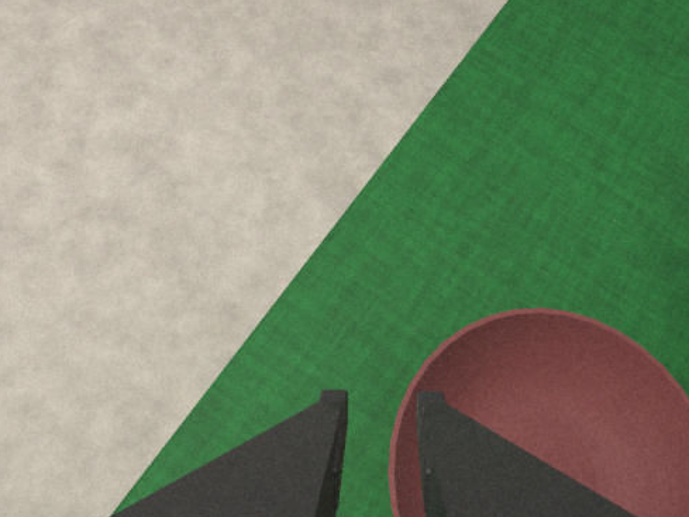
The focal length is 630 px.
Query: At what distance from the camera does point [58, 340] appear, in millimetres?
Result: 1107 mm
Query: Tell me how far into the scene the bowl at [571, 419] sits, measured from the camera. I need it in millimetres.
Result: 370 mm
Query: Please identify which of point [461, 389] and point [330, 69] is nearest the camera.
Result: Point [461, 389]
